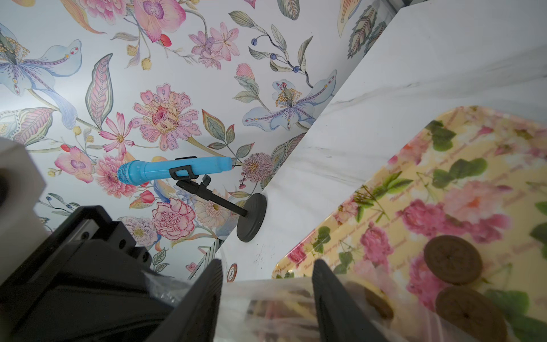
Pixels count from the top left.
Name the horizontal direction in the image that the brown round cookie at <451, 255> should be moved to align with the gripper.
Answer:
left
The yellow floral tray at <462, 183> doesn't move. Which direction in the frame, up or down, does the brown round cookie at <451, 255> have to travel to reach it?
Answer:
up
Is the yellow floral tray at <462, 183> to be moved right or left in the image to line up with the gripper, which stays still?
Answer:
left
would the gripper's fingertips end up short of the yellow floral tray at <462, 183> after going 10 cm forward? Reply YES or NO.
Answer:
NO
